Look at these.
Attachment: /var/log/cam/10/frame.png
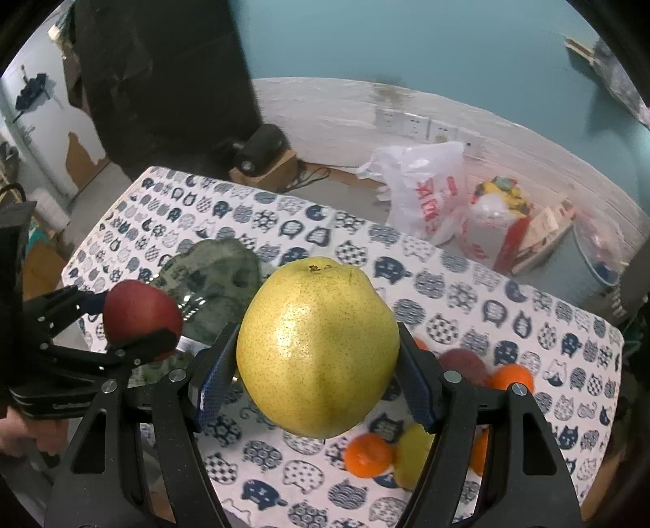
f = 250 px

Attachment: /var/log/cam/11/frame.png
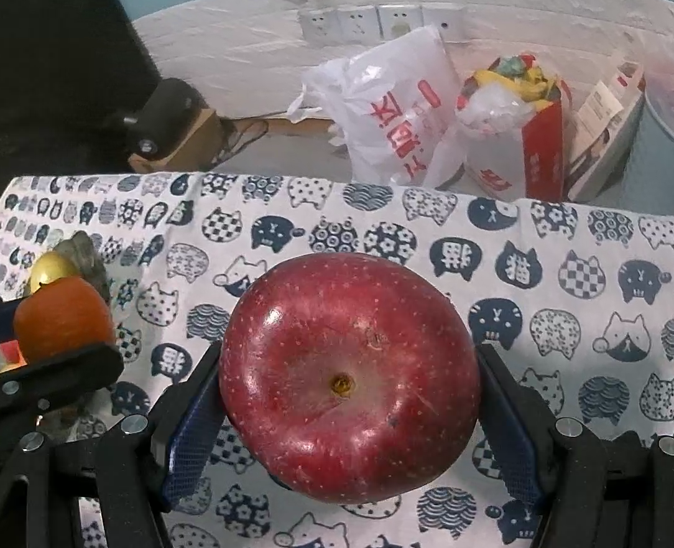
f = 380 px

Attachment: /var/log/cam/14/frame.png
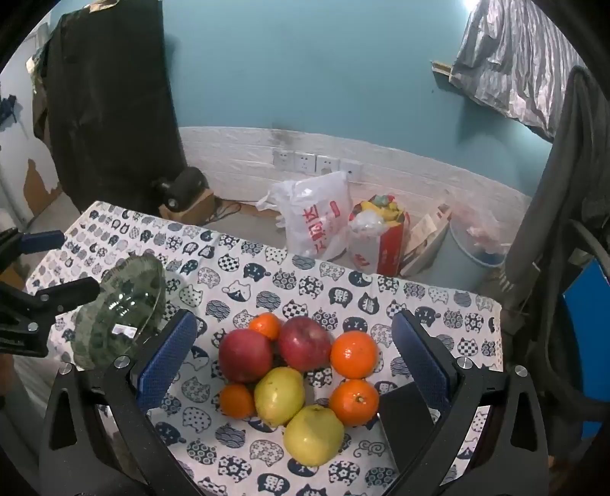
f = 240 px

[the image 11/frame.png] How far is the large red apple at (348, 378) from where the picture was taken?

It's about 8.4 centimeters away.

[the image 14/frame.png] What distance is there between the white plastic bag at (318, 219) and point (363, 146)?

Roughly 29.5 centimeters.

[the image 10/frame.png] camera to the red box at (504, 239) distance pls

Roughly 47.8 centimeters from the viewpoint.

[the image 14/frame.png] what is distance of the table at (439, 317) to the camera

It's 32.4 centimeters away.

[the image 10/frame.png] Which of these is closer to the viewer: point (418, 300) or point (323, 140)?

Point (418, 300) is closest.

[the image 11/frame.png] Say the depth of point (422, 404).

Somewhere near 7.8 centimeters.

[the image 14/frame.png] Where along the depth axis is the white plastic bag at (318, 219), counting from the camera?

Roughly 78.7 centimeters.

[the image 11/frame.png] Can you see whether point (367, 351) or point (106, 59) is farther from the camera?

Point (106, 59) is further.

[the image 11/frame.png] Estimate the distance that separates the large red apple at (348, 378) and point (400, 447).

Around 1.9 centimeters.

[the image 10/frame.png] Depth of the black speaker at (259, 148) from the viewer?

About 83.6 centimeters.

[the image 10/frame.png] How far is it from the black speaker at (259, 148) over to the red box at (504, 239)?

My estimate is 83.3 centimeters.

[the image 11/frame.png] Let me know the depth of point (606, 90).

I'd estimate 49.9 centimeters.

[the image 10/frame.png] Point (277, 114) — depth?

It's about 85.7 centimeters away.

